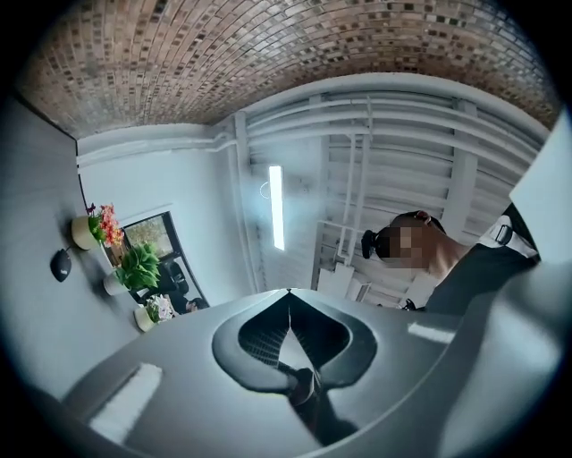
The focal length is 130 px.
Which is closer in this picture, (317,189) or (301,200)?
(317,189)

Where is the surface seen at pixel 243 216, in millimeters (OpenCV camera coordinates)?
(-825, -204, 2492)

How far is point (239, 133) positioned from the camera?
176.2cm

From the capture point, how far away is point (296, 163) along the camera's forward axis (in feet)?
6.537

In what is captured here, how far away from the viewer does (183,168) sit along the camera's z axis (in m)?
1.811

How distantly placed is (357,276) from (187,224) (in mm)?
2994

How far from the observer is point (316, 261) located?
2.242 meters

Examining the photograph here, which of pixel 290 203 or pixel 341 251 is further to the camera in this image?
pixel 290 203

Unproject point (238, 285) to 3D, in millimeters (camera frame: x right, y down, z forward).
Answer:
(-1389, 1684, 3545)

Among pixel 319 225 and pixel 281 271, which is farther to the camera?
pixel 281 271

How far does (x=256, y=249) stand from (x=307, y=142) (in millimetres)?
2391

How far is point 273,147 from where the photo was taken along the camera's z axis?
2.135 meters

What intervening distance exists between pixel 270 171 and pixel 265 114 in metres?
0.968

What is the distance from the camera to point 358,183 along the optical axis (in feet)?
5.201

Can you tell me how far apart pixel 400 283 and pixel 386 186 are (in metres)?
1.427

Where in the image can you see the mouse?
(59, 264)

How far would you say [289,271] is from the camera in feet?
9.653

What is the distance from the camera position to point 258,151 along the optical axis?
7.701ft
